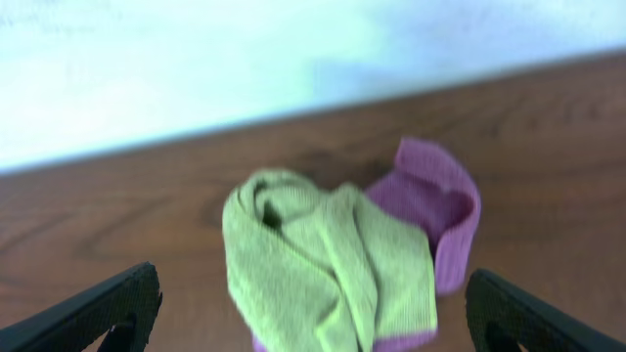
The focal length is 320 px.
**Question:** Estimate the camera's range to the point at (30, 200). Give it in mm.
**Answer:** About 358 mm.

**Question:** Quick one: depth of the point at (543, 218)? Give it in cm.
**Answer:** About 25.4 cm.

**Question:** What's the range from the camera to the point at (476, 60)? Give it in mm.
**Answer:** About 310 mm.

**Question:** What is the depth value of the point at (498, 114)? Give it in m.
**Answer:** About 0.294 m.

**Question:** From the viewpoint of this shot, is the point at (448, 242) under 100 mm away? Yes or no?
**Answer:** No.

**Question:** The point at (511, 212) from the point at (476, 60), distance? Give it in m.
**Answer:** About 0.152 m.

